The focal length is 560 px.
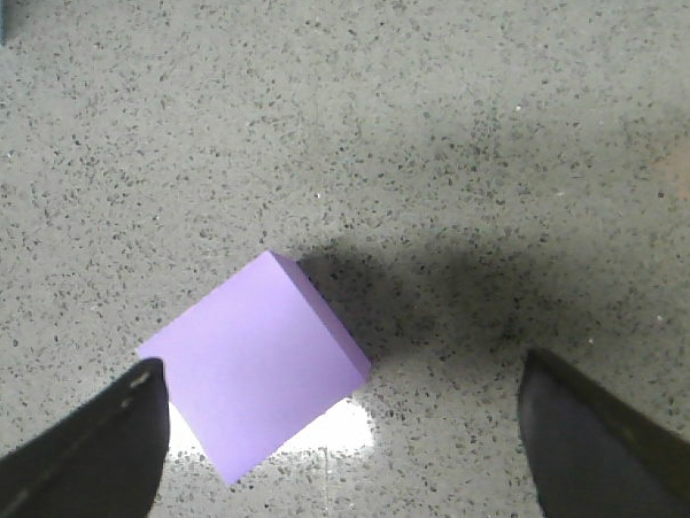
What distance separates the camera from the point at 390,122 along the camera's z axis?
267 mm

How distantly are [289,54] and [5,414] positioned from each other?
0.217 m

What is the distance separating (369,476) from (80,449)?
7.56 inches

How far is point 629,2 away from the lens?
0.262m

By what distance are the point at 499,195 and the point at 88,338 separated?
0.203 m

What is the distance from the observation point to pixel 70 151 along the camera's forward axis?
278mm

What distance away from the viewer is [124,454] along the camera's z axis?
0.094 metres

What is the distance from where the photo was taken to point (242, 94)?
0.274 m

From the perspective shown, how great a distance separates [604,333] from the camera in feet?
0.824

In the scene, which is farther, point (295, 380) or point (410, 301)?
point (410, 301)

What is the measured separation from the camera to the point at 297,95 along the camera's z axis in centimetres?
27.1

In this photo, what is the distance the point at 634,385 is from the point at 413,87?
0.542 ft

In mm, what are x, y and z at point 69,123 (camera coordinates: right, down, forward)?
(-136, -67, 279)

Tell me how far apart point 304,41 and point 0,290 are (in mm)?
189

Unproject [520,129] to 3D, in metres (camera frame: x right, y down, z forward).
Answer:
(0.081, -0.060, 0.261)

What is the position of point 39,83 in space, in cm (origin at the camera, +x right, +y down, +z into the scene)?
(-15.3, -8.8, 28.2)

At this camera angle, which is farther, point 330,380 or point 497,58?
point 497,58

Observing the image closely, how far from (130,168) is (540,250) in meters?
0.198

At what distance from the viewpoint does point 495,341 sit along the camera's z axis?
0.255 m

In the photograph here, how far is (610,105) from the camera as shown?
0.259 meters

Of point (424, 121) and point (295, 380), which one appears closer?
point (295, 380)
